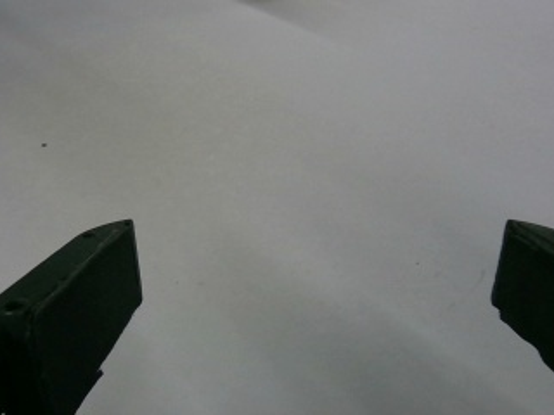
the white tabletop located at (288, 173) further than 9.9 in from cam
No.

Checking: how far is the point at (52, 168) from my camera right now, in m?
About 0.18 m.

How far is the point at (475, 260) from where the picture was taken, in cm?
Depth: 14 cm.

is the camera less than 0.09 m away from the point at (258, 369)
No.

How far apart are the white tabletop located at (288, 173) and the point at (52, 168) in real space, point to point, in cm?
Approximately 11 cm.

